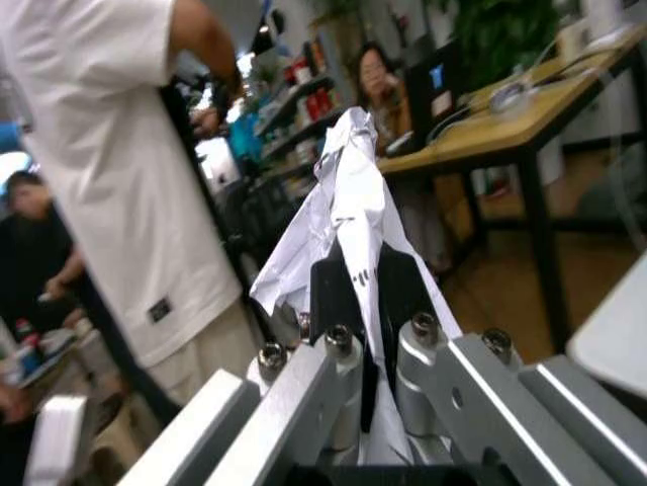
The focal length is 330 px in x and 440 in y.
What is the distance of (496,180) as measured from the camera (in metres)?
2.639

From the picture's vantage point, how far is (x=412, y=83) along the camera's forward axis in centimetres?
133.5

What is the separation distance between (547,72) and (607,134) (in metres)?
1.463

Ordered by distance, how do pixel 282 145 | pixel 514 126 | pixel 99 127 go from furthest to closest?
pixel 282 145 → pixel 514 126 → pixel 99 127

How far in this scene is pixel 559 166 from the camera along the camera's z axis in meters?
2.343

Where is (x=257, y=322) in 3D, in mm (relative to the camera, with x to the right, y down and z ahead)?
(-182, 167, 943)

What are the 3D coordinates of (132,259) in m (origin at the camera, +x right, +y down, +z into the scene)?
(-0.427, 0.025, 0.742)

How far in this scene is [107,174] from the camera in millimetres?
705

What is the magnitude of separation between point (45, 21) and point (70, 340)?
1.775 m

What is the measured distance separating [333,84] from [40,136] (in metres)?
2.112

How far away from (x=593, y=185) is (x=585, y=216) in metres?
0.195

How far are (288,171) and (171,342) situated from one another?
9.381 ft

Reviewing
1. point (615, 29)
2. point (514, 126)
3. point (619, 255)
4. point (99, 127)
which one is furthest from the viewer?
point (619, 255)

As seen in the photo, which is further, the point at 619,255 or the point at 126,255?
the point at 619,255

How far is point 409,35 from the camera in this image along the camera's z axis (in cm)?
326.9

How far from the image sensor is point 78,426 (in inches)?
9.48

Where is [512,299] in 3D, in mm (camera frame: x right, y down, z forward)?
(960, 204, 1637)

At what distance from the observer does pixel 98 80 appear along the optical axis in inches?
25.57

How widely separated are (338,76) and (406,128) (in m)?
0.913

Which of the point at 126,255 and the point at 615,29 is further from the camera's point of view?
the point at 615,29

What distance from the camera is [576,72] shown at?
42.88 inches

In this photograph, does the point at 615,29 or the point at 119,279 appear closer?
the point at 119,279

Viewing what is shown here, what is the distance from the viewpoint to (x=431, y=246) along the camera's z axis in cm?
176.6
